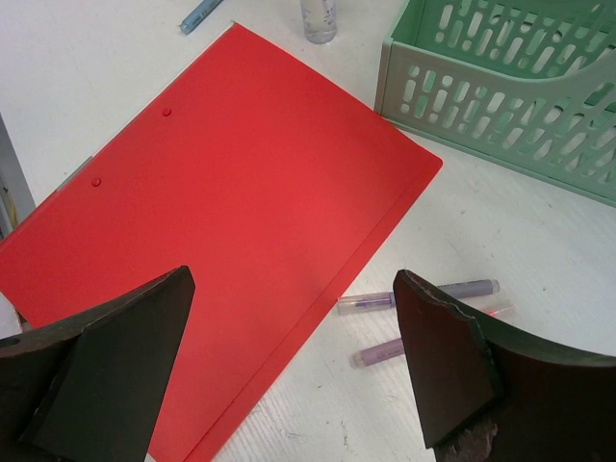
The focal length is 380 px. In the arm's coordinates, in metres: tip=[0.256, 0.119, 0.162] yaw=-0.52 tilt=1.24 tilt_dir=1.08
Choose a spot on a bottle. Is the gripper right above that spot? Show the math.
Bottle: pixel (323, 29)
Spot straight below the gripper: (313, 324)
Offset right in the picture ≈ 0.009 m
Offset up in the picture ≈ 0.269 m
Picture right, in the arm's axes = (cos(yaw), sin(yaw)) = (cos(-0.52), sin(-0.52)) = (0.868, -0.497)
Picture up, in the arm's axes = (-sin(yaw), cos(yaw)) = (0.497, 0.868)
Move = offset right × picture right + offset up × picture up = 0.009 × (0.868, -0.497) + 0.269 × (0.497, 0.868) = (0.142, 0.229) m
Goal = tip + move = (0.256, 0.119) + (0.142, 0.229) = (0.398, 0.348) m
Length of the move = √(0.142² + 0.229²) = 0.269 m
Lined up (within 0.02 m)? 0.269 ≥ 0.02, so no
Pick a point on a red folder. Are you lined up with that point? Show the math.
Red folder: pixel (255, 177)
Spot straight below the gripper: (313, 324)
Offset right in the picture ≈ -0.049 m
Offset up in the picture ≈ 0.120 m
Picture right, in the arm's axes = (cos(yaw), sin(yaw)) = (cos(-0.52), sin(-0.52)) = (0.868, -0.497)
Picture up, in the arm's axes = (-sin(yaw), cos(yaw)) = (0.497, 0.868)
Move = offset right × picture right + offset up × picture up = -0.049 × (0.868, -0.497) + 0.120 × (0.497, 0.868) = (0.017, 0.129) m
Goal = tip + move = (0.256, 0.119) + (0.017, 0.129) = (0.273, 0.248) m
Length of the move = √(0.017² + 0.129²) = 0.130 m
Lined up (within 0.02 m)? 0.130 ≥ 0.02, so no
